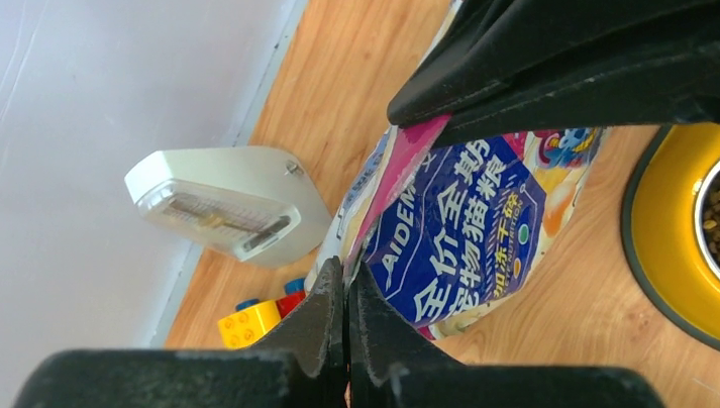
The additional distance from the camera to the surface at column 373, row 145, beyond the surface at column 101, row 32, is twelve centimetres.
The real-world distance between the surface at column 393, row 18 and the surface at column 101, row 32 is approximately twenty-eight centimetres.
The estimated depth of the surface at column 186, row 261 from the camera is fifty-three centimetres.
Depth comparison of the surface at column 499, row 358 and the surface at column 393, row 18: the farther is the surface at column 393, row 18.
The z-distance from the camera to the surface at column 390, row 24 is forty-seven centimetres.
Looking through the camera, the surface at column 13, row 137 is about thirty-two centimetres away.
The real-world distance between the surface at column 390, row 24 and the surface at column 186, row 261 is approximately thirty-six centimetres.
